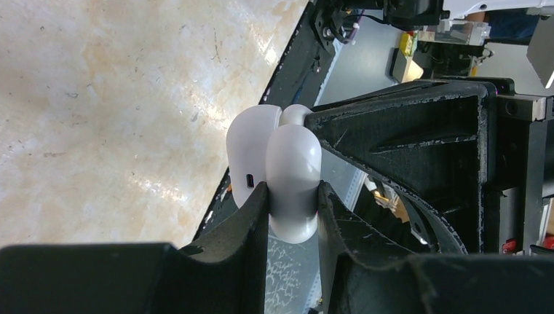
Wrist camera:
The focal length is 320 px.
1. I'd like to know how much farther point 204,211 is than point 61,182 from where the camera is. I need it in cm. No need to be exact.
13 centimeters
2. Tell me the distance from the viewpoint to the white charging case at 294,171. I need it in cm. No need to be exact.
13 centimeters
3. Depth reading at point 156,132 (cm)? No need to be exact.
27 centimeters
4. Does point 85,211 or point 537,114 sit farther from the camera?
point 85,211
